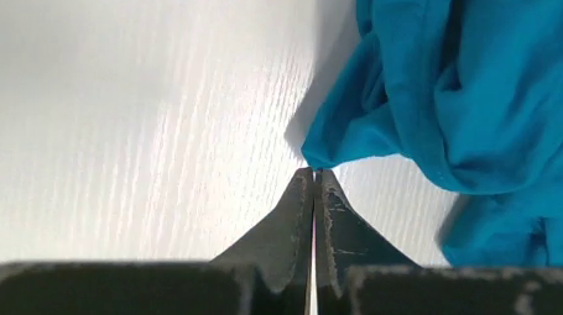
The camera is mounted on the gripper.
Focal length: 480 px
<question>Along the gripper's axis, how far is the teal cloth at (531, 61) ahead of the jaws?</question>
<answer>Around 8 centimeters</answer>
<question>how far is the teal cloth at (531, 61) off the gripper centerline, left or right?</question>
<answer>Right: 10 centimeters</answer>
